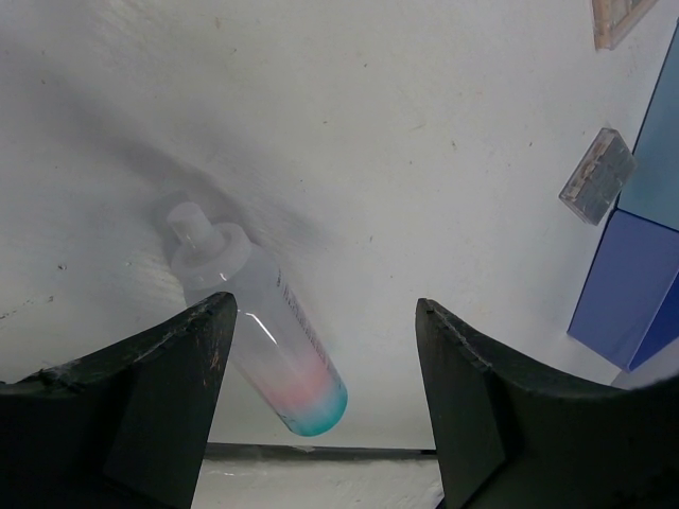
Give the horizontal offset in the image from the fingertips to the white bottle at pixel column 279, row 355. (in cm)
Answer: 2.2 cm left
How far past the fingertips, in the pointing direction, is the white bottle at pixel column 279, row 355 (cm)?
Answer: approximately 0.8 cm
